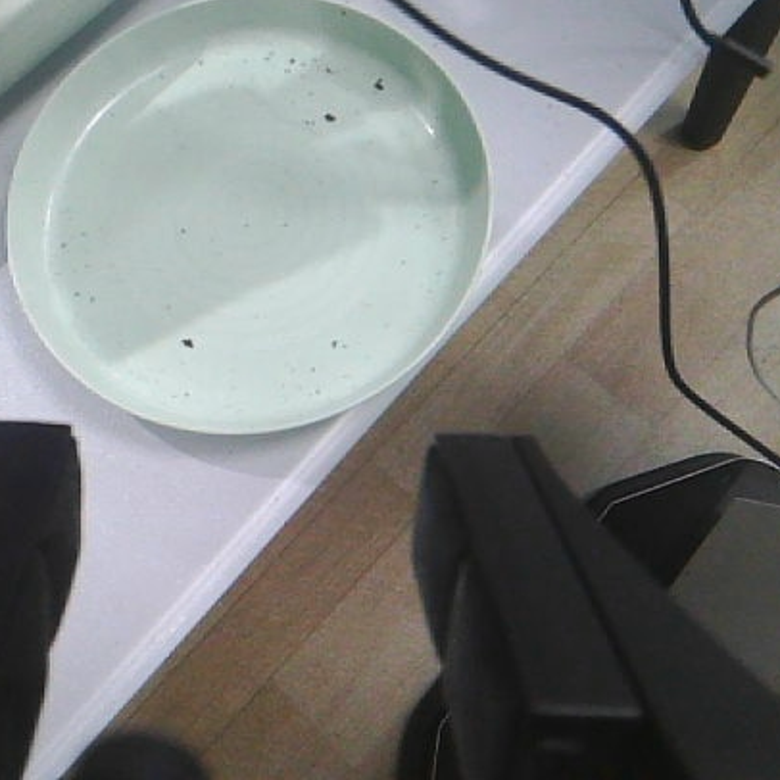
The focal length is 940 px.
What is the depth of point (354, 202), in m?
0.368
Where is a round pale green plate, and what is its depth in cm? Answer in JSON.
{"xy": [246, 221], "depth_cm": 37.2}
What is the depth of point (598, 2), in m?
0.391
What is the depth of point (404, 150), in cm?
37.3
